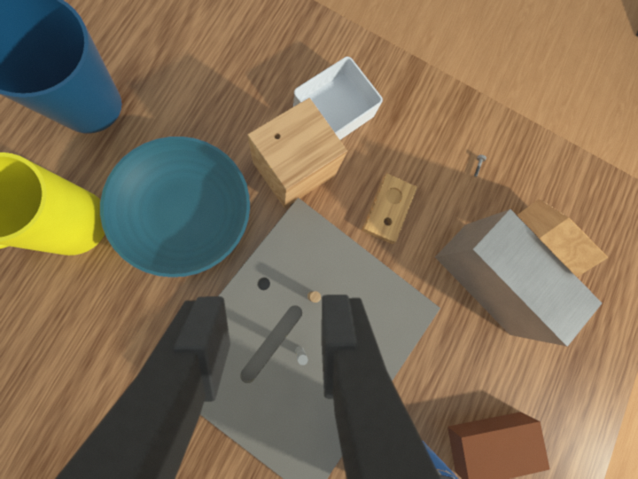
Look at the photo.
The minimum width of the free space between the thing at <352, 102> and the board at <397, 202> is 62 millimetres.
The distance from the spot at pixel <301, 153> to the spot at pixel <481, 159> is 221 millimetres.
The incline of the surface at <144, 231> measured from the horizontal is 27 degrees.
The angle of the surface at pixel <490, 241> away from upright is 90 degrees.
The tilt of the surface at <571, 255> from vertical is 55 degrees.
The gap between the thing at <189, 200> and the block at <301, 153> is 19 millimetres.
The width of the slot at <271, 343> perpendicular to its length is 15 millimetres.
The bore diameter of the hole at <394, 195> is 18 millimetres.
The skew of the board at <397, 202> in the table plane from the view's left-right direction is 67 degrees.
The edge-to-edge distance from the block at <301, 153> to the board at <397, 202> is 50 millimetres.
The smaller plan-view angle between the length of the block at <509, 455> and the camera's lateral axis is 8 degrees.
